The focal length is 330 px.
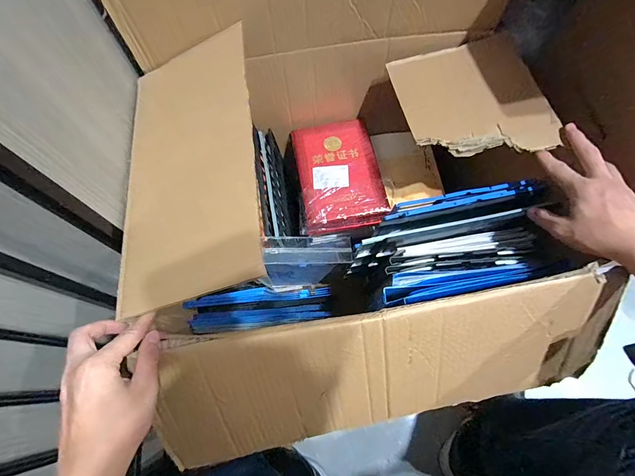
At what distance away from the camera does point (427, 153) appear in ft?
2.355

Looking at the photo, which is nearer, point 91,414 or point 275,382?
point 91,414

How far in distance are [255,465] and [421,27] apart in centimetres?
79.5

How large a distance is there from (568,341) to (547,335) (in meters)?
0.043

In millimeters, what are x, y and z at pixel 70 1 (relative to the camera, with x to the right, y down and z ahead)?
(-306, -293, 403)

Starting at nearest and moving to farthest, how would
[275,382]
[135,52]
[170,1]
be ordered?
[275,382] → [170,1] → [135,52]

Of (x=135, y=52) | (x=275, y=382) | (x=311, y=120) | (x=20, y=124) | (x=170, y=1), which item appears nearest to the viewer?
(x=20, y=124)

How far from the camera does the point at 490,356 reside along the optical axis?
420 millimetres

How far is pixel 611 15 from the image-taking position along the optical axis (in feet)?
1.392

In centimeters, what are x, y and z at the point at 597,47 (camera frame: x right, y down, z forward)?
(39.2, -26.7, 45.6)

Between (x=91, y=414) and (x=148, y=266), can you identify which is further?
(x=148, y=266)

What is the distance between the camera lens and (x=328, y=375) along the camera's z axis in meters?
0.388

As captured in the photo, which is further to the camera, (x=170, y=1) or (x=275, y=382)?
(x=170, y=1)

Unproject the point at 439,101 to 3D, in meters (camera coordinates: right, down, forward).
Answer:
(0.211, -0.236, 0.561)

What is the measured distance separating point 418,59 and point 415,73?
0.022m

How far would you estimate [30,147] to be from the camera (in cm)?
30.2

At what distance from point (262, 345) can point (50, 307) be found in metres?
0.315

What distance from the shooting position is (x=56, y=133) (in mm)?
341

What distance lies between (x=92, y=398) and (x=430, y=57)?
640 millimetres

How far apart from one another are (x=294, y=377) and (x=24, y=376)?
32.4 centimetres

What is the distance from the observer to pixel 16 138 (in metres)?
0.289

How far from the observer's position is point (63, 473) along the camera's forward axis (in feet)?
0.854

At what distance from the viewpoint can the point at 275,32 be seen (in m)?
0.511
